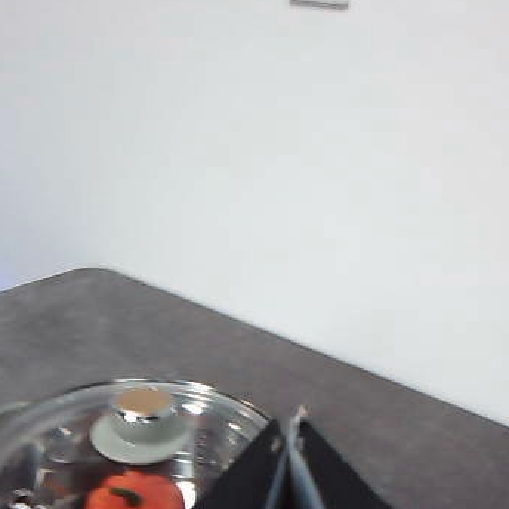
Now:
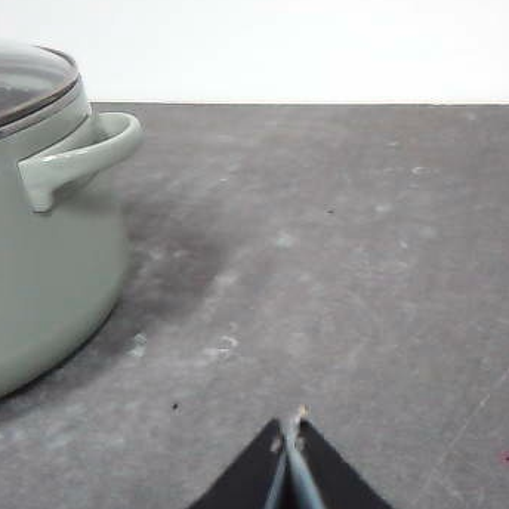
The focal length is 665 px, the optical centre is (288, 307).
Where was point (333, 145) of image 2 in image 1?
[480, 479]
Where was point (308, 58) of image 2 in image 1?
[481, 372]
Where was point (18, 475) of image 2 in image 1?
out of view
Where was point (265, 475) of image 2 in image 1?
on the gripper
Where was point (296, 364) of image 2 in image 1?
out of view
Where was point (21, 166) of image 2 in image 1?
out of view
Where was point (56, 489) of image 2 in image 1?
out of view
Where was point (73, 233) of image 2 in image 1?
out of view
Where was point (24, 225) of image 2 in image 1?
out of view
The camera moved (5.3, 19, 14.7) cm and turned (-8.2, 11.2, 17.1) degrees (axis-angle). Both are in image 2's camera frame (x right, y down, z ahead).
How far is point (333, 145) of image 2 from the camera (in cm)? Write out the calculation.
Match in image 1: (480, 479)
Lens distortion: small
Without the rotation = (480, 479) rotated by (8.2, -11.2, -17.1) degrees = (370, 336)
Disparity in y = 336 - 145 = 191 px
Pixels from centre = 336 - 307 = 29 px
Depth = (focal length * move down - pixels from centre * move ahead) / disparity = (665 * 19 - 29 * 14.7) / 191 = (12635 - 426.3) / 191 = 12208.7 / 191 = 63.9 cm
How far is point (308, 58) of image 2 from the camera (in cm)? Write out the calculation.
Match in image 1: (481, 372)
Lens distortion: small
Without the rotation = (481, 372) rotated by (8.2, -11.2, -17.1) degrees = (344, 238)
Disparity in y = 238 - 58 = 180 px
Pixels from centre = 238 - 307 = -69 px
Depth = (focal length * move down - pixels from centre * move ahead) / disparity = (665 * 19 - (-69) * 14.7) / 180 = (12635 - (-1014.3)) / 180 = 13649.3 / 180 = 75.8 cm
